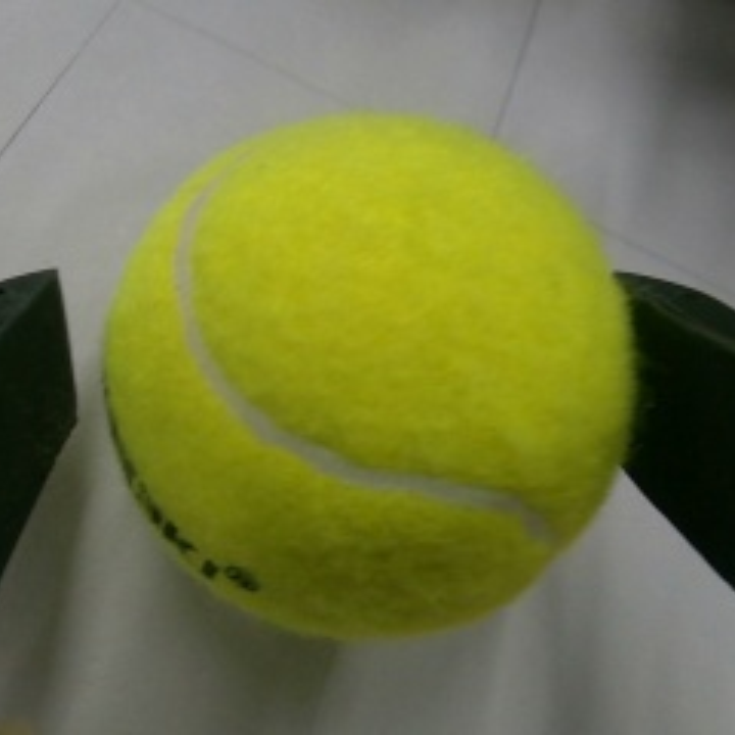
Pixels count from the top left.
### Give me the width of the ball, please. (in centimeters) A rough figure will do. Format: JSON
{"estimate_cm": 5}

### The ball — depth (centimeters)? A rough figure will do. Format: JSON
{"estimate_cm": 6}

